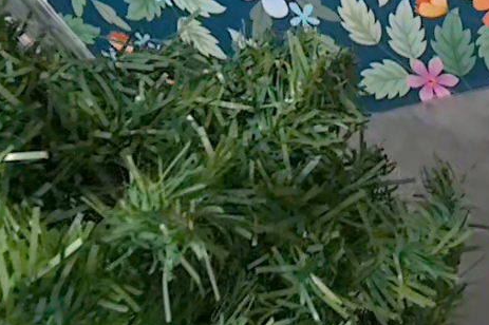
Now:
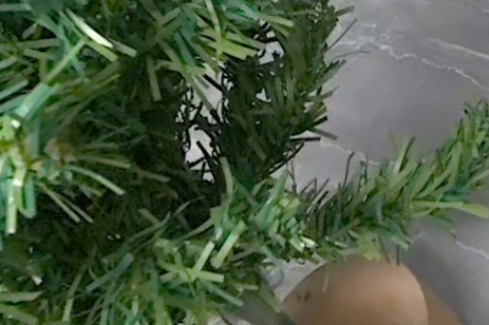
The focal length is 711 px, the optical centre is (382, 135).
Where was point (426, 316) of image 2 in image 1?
out of view
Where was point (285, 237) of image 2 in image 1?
out of view
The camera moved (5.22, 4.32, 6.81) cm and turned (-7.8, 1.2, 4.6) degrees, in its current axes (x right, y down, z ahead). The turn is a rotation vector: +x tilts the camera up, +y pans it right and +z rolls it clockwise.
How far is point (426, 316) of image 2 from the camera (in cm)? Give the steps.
In image 1: out of view, so can't triangulate
Depth by eye: about 32.6 cm
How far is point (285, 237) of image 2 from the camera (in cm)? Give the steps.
In image 1: out of view, so can't triangulate
Depth by eye: about 20.9 cm
